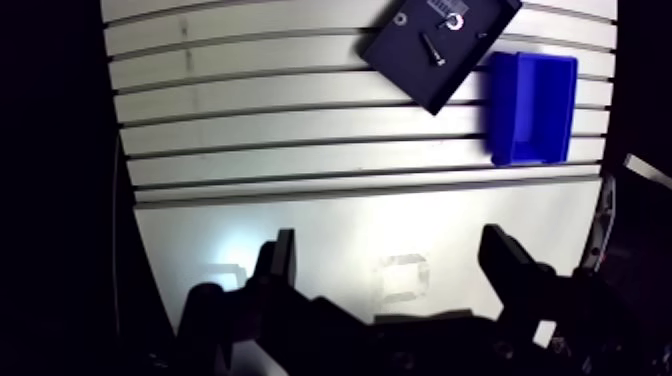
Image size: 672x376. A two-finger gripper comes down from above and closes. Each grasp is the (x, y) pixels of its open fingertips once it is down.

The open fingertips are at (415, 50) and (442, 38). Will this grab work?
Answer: Yes

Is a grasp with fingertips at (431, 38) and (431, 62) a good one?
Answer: No

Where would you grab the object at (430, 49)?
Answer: [[420, 54], [442, 44]]

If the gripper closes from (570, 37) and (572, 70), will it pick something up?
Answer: No

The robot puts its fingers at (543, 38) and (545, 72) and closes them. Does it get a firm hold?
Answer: Yes

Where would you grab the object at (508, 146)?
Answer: [[536, 69], [539, 40]]

